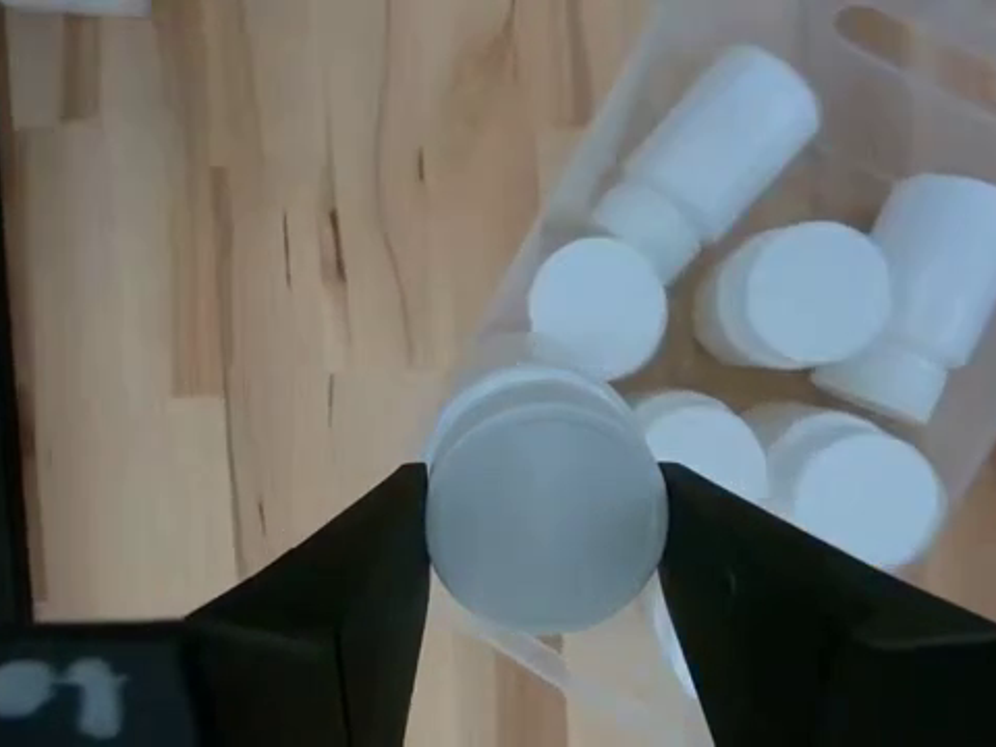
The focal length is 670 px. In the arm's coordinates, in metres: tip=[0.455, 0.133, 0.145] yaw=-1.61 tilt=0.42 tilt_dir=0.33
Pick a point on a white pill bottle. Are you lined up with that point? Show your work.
White pill bottle: at (544, 517)
Where the gripper would land: (550, 497)
Gap right in the picture ≈ 0.000 m
Gap up in the picture ≈ -0.002 m
Picture right, in the arm's axes = (cos(yaw), sin(yaw)) = (cos(-1.61), sin(-1.61)) = (-0.039, -0.999)
Picture up, in the arm's axes = (-sin(yaw), cos(yaw)) = (0.999, -0.039)
Move = gap right × picture right + gap up × picture up = 0.000 × (-0.039, -0.999) + (-0.002) × (0.999, -0.039) = (-0.002, 0.000) m
Goal = tip + move = (0.455, 0.133) + (-0.002, 0.000) = (0.453, 0.133) m
Length of the move = √((-0.002)² + 0.000²) = 0.002 m
Lined up (within 0.02 m)? 0.002 < 0.02, so yes
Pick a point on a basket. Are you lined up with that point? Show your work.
Basket: at (828, 48)
Where the gripper would land: (550, 497)
Gap right in the picture ≈ 0.090 m
Gap up in the picture ≈ 0.142 m
Picture right, in the arm's axes = (cos(yaw), sin(yaw)) = (cos(-1.61), sin(-1.61)) = (-0.039, -0.999)
Picture up, in the arm's axes = (-sin(yaw), cos(yaw)) = (0.999, -0.039)
Move = gap right × picture right + gap up × picture up = 0.090 × (-0.039, -0.999) + 0.142 × (0.999, -0.039) = (0.138, -0.095) m
Goal = tip + move = (0.455, 0.133) + (0.138, -0.095) = (0.593, 0.038) m
Length of the move = √(0.138² + (-0.095)²) = 0.168 m
Lined up (within 0.02 m)? 0.168 ≥ 0.02, so no
